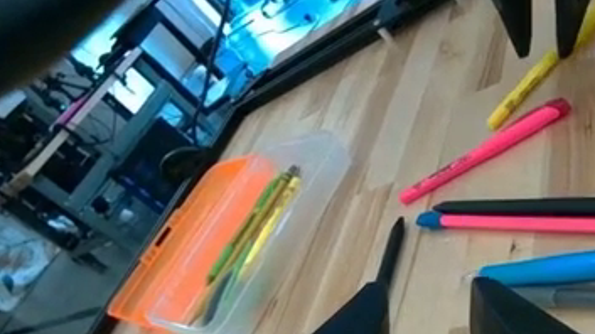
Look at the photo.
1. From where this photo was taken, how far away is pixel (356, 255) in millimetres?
408 millimetres
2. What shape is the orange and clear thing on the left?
It is a long rectangle with rounded corners, opened out on a hinge.
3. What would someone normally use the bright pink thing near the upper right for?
It looks like a marker or pen, which is normally used for writing or marking.
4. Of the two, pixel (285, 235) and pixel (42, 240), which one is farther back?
pixel (42, 240)
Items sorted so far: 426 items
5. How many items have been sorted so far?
426 items
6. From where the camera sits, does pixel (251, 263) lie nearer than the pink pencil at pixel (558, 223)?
no
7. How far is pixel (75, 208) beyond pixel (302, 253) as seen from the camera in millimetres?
3077 millimetres
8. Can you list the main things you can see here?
I can see several pens and markers, an open plastic case holding pencils, a wooden tabletop, and a cluttered room in the background.
